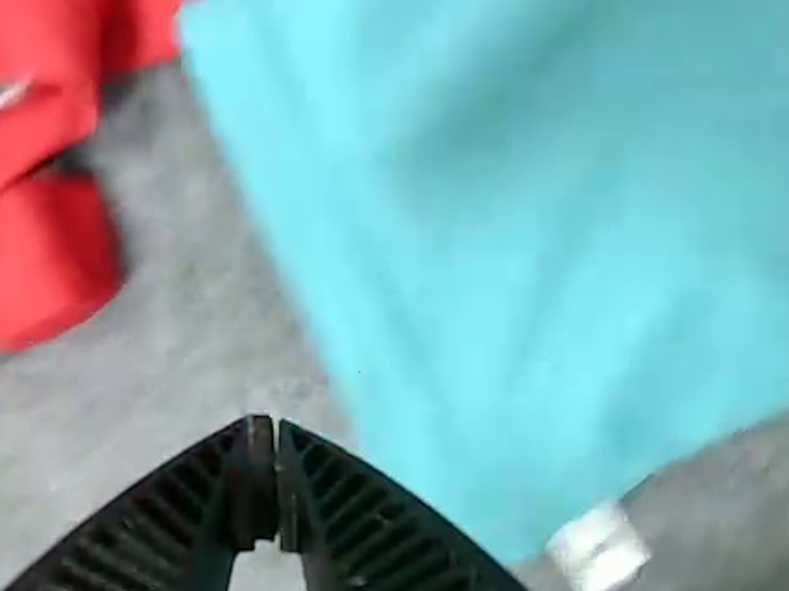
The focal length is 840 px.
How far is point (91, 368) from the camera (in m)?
0.225
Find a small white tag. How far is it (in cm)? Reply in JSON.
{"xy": [597, 549], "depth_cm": 21.7}
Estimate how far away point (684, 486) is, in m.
0.211
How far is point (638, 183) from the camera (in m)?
0.198
